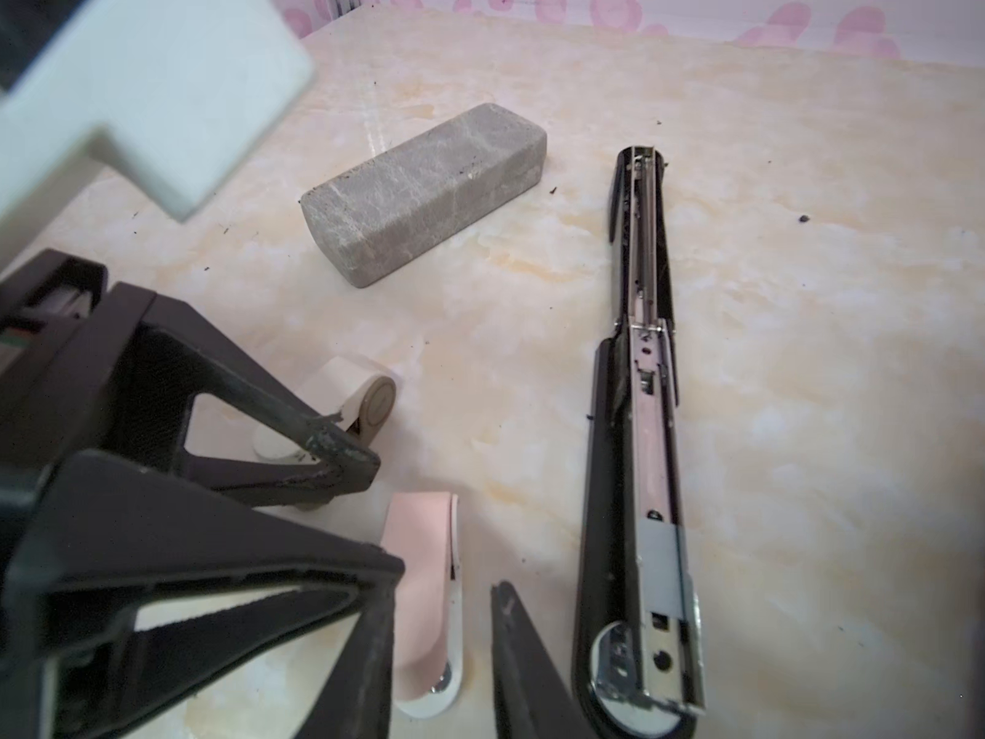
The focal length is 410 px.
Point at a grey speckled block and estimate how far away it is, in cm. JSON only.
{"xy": [378, 214], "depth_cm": 24.2}
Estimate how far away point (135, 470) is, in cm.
7.3
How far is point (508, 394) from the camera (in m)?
0.20
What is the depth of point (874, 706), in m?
0.13
